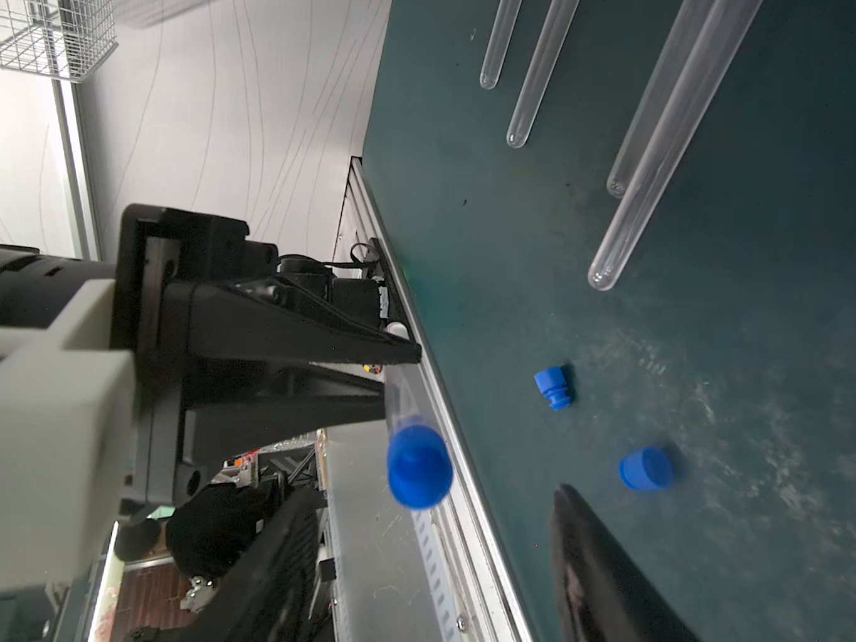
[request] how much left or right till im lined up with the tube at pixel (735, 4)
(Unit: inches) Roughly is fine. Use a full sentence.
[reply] Measured left/right from the fingertips, the tube at pixel (735, 4) sits 5 inches right.
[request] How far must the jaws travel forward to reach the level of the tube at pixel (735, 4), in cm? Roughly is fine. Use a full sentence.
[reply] To be level with the tube at pixel (735, 4), the gripper must still advance 13 centimetres.
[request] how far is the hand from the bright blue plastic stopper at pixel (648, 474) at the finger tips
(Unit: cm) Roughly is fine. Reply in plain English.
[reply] Straight-line range from the fingertips to the bright blue plastic stopper at pixel (648, 474): 12 centimetres.
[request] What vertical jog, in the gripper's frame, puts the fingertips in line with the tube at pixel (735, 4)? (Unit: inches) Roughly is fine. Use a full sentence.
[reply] The TCP, moving up or down in the end effector's frame to center on the tube at pixel (735, 4), needs to go 4 inches up.
